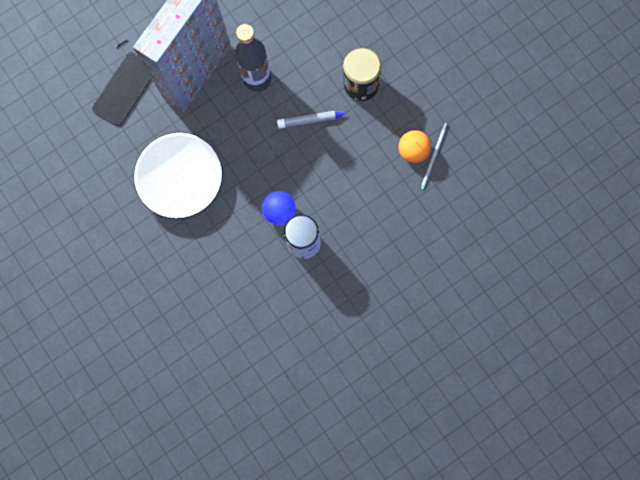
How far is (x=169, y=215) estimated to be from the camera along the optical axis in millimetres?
1760

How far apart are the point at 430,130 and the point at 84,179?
2.357 ft

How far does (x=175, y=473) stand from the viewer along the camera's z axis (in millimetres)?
1707

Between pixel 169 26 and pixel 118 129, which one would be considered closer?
pixel 169 26

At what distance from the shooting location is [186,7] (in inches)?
62.67

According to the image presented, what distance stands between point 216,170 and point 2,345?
1.804ft

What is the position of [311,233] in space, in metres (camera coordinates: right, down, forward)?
(-0.016, -0.012, 1.662)

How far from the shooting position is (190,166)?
1.815 meters

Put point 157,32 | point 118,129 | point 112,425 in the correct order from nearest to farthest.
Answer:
point 157,32
point 112,425
point 118,129

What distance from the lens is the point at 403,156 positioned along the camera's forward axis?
177.5 cm

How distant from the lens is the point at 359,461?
1701 mm

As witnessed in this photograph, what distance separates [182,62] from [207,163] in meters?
0.221

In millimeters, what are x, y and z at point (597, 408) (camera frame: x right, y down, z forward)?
(535, 325, 1707)

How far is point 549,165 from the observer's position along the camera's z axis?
179.8cm

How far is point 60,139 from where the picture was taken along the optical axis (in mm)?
1838

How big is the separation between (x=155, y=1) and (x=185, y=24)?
339 millimetres
